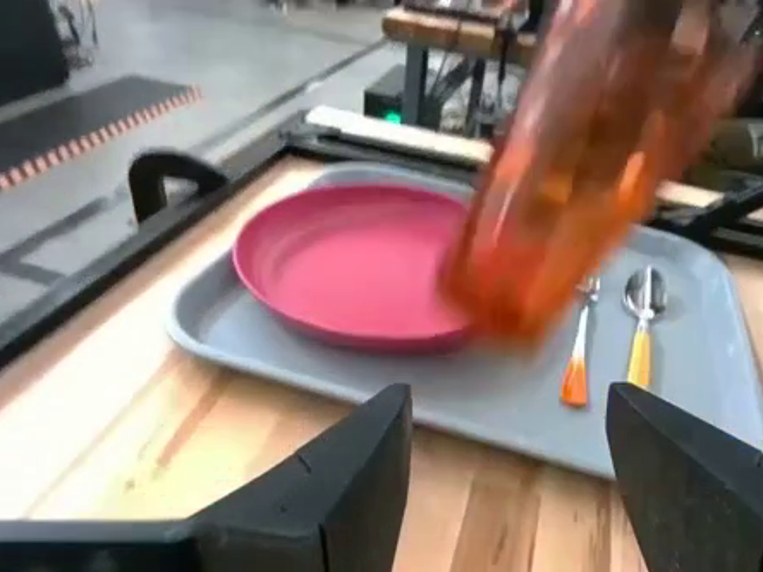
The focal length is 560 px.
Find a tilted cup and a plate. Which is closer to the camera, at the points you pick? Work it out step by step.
Tilted cup: pixel (600, 155), depth ≈ 23.6 cm
Plate: pixel (351, 265), depth ≈ 51.5 cm
Comparison: 23.6 < 51.5
Closer: tilted cup
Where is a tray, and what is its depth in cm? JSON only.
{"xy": [712, 387], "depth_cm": 45.0}
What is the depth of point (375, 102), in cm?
215.2
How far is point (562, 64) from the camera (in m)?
0.236
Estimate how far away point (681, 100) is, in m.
0.234
